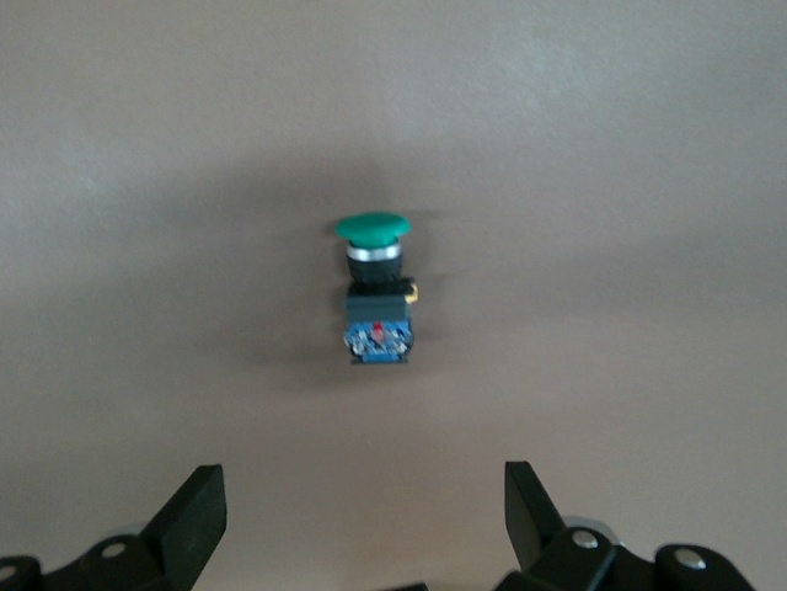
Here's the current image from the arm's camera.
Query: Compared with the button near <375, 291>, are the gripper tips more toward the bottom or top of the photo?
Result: Bottom.
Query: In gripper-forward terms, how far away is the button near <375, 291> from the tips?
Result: About 0.09 meters.
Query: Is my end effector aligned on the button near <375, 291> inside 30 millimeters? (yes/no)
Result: No.
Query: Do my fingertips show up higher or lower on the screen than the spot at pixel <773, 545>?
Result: Higher.
